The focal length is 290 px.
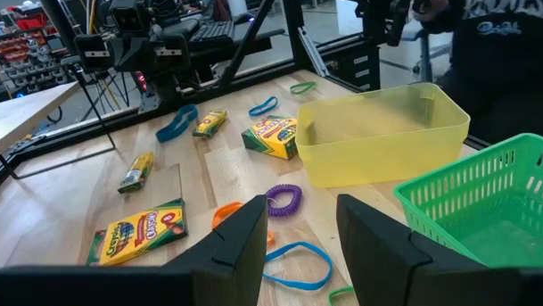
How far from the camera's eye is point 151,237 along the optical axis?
0.335 meters

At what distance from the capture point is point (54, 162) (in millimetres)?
624

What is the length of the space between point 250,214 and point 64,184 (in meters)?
0.582

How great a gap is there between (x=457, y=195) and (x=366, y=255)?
0.238 metres

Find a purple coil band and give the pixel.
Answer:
(283,201)

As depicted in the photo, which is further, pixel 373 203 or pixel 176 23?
pixel 176 23

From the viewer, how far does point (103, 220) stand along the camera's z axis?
1.324ft

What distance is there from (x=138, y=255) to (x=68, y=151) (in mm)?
481

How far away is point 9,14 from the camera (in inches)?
181.47

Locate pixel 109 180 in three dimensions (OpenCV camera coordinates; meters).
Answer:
(-0.280, 0.048, 0.501)

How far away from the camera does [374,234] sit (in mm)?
74

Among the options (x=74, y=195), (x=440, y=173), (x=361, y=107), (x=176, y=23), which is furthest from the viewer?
(x=176, y=23)

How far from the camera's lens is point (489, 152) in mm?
260

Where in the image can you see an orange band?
[227,210]

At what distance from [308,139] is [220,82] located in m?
0.419

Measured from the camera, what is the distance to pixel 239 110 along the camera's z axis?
0.641 metres

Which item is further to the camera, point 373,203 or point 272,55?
point 272,55

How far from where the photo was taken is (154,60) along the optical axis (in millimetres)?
527

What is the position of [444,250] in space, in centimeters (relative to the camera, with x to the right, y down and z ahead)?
(3.9, 2.2, 6.4)
